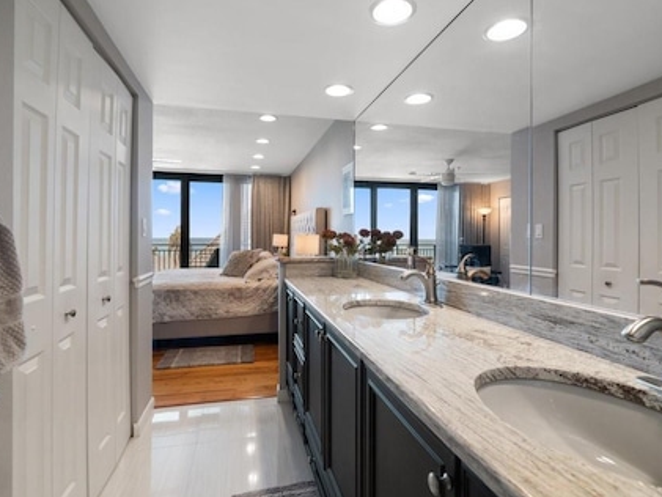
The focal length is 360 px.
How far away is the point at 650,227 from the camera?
2.82ft

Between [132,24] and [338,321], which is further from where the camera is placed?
[132,24]

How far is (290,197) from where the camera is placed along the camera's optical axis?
7.21 metres

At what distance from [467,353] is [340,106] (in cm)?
221

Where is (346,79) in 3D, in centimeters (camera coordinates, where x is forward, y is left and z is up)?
(222, -10, 106)

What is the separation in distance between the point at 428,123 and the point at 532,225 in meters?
0.91

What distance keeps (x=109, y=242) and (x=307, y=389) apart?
4.16 ft

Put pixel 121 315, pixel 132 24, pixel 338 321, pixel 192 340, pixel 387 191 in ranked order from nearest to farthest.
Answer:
pixel 338 321, pixel 132 24, pixel 121 315, pixel 387 191, pixel 192 340

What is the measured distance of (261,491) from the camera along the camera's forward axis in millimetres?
1762

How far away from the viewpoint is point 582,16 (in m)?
1.09

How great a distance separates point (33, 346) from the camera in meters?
1.18

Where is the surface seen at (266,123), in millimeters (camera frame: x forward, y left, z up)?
(3875, 702, 1368)

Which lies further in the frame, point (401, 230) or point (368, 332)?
point (401, 230)

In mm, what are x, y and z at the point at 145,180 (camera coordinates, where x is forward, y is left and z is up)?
(2278, 1188, 440)

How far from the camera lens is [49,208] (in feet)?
4.07

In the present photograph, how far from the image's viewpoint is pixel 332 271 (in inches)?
117

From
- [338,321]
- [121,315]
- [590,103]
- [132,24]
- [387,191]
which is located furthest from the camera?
[387,191]

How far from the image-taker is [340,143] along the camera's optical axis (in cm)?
358

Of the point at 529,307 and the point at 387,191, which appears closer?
the point at 529,307

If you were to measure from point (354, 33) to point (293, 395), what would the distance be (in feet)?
7.04

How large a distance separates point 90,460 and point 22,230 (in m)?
1.13

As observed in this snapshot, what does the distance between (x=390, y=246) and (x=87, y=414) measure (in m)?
1.86

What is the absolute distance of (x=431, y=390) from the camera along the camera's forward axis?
2.46 ft
